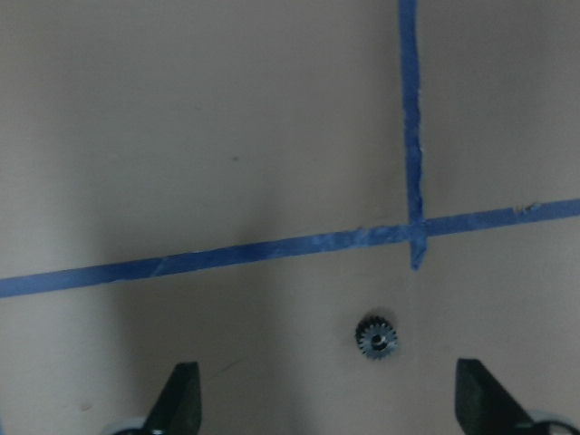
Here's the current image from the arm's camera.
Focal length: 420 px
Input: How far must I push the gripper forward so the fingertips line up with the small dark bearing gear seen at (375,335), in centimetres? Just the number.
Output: 7.3
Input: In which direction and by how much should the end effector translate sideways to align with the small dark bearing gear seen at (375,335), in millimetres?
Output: right: 33
